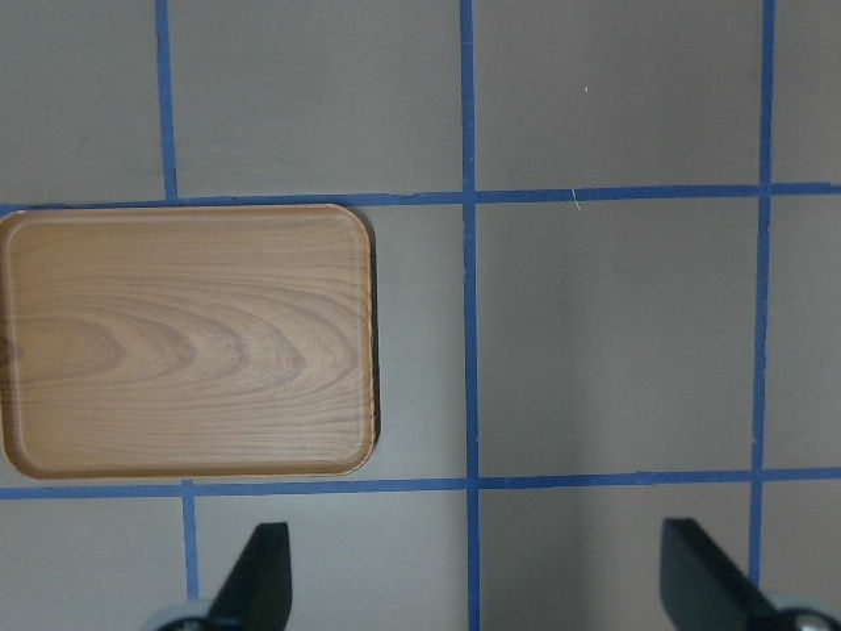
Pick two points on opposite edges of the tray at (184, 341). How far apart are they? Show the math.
Physical size ≈ 22.5 cm
Edge pixels: (184, 207), (189, 476)
Size in pixels = sqrt((189 - 184)^2 + (476 - 207)^2) = 269 px
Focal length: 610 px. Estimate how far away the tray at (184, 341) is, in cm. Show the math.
Distance from the camera = focal length * physical size / size in pixels = 610 * 22.5 / 269 = 51.0 cm
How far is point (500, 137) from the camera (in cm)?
49.5
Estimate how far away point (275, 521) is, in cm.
53.6
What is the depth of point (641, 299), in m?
0.506
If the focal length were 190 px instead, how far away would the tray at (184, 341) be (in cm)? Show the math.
Distance from the camera = focal length * physical size / size in pixels = 190 * 22.5 / 269 = 15.9 cm
